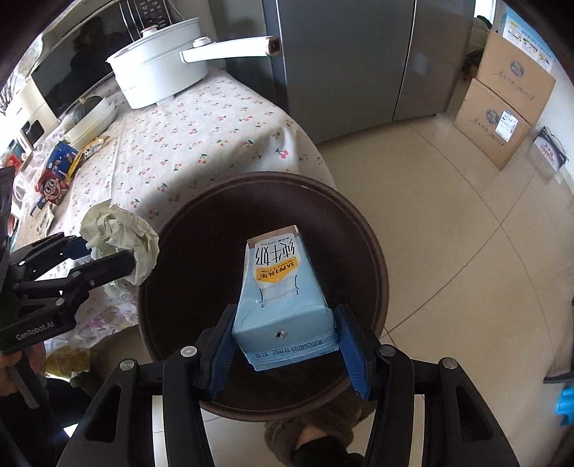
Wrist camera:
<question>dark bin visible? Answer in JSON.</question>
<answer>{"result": true}</answer>
